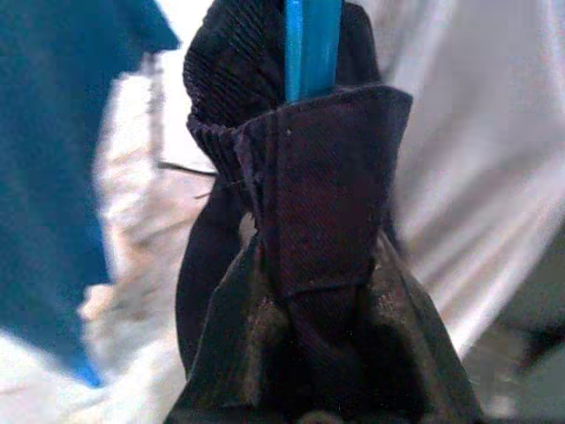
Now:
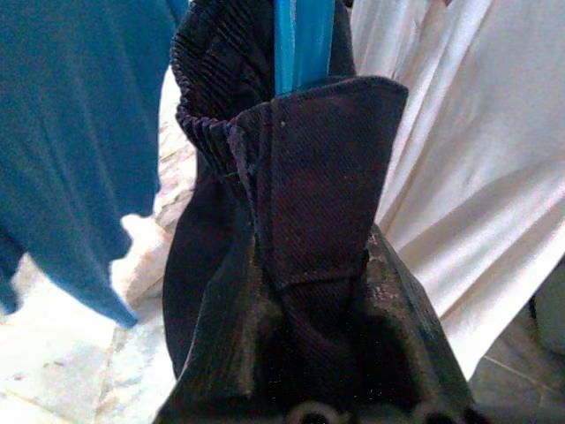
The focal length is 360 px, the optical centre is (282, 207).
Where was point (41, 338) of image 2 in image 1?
out of view
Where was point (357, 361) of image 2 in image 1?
on the gripper
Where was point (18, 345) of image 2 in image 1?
out of view
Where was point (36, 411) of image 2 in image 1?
out of view
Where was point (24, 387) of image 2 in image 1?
out of view
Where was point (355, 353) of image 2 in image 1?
on the gripper
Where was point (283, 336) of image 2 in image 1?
on the gripper
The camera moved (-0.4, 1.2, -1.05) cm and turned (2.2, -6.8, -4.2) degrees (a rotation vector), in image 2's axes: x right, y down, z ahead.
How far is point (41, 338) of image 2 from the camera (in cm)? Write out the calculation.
In image 1: out of view, so can't triangulate
Depth by eye ≈ 74.7 cm
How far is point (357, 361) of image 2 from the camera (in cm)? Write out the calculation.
In image 1: it moves with the camera, so can't triangulate
Depth by eye ≈ 6.2 cm
